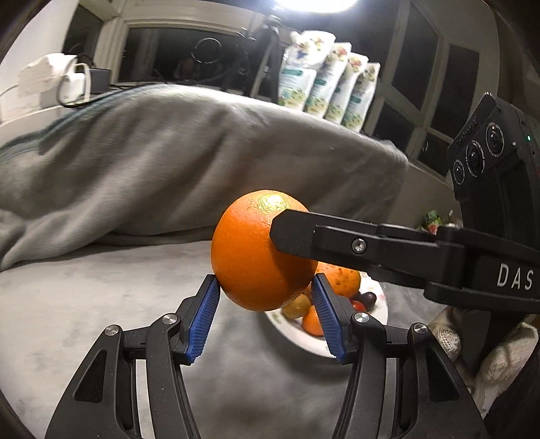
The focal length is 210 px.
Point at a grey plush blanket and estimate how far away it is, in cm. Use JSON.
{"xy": [149, 165], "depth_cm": 19.2}
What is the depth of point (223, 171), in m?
0.233
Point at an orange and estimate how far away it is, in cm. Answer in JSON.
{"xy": [261, 278], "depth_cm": 10.1}
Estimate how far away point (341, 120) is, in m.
0.479
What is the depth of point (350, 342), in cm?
6.6
